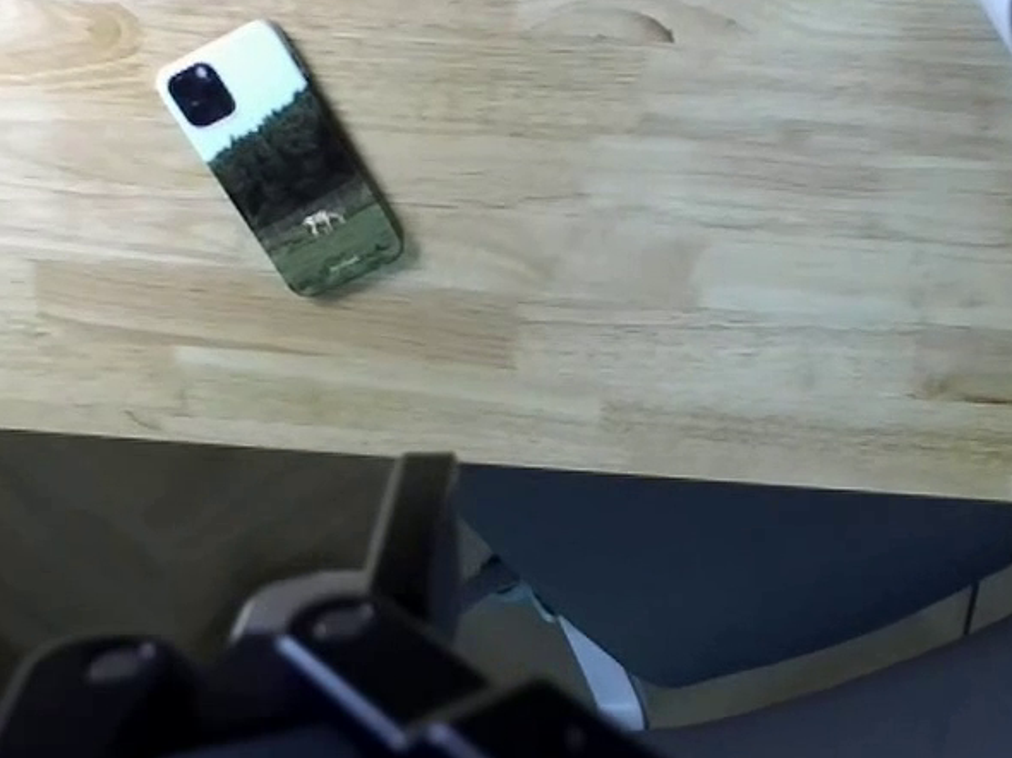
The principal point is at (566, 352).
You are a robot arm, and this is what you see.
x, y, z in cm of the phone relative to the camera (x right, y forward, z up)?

[-16.7, 66.8, 12.8]

